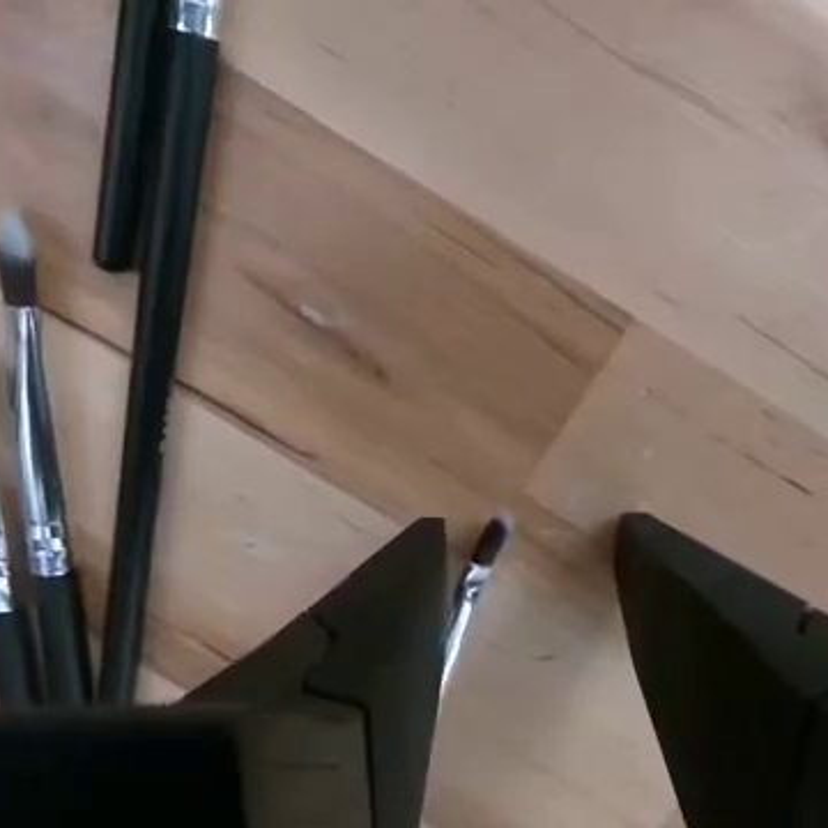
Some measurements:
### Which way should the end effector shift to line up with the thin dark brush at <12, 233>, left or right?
Left

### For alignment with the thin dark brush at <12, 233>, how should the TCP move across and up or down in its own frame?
73 mm left, 43 mm up

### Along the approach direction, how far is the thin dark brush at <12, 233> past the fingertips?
6 mm

